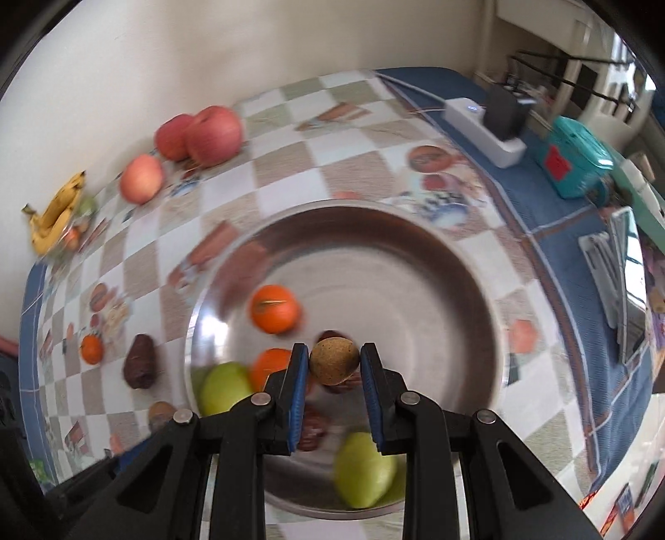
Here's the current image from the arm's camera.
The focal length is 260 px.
Is the orange located at (273, 306)'s width under 5 cm? Yes or no?
=> yes
The silver plate located at (370, 272) or the green apple located at (363, 473), farther from camera?
=> the silver plate
